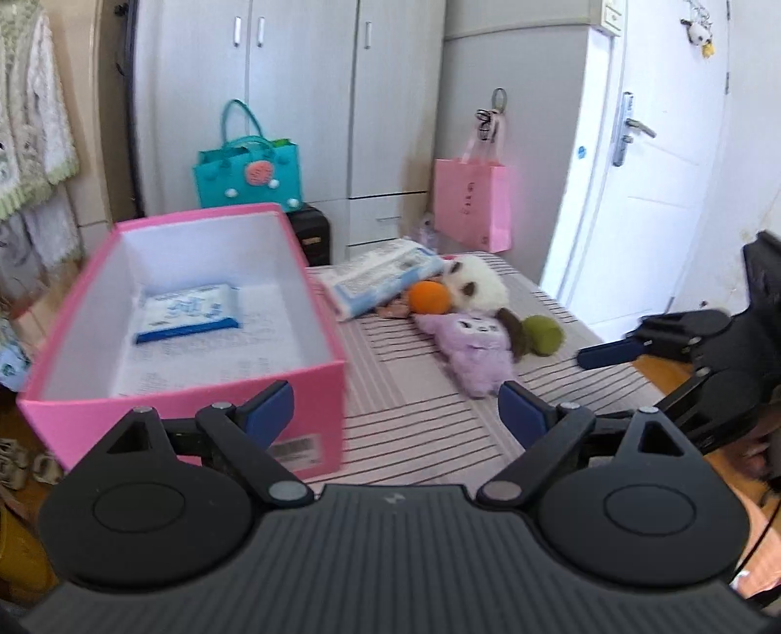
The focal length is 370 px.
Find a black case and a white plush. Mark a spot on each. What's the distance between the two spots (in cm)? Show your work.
Black case: at (310, 225), depth ~ 102.7 cm
White plush: at (467, 269), depth ~ 39.5 cm
Difference across the image ~ 37.1 cm
Depth difference = 102.7 - 39.5 = 63.2 cm
Distance = sqrt(difference across the image**2 + depth difference**2) = sqrt(37.1**2 + 63.2**2) = 73.3 cm
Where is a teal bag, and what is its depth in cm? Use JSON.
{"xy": [256, 168], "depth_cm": 87.0}
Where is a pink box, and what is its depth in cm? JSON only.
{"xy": [91, 362], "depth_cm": 22.5}
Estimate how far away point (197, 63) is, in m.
0.782
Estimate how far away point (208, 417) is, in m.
0.089
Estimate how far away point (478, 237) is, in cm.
107.7
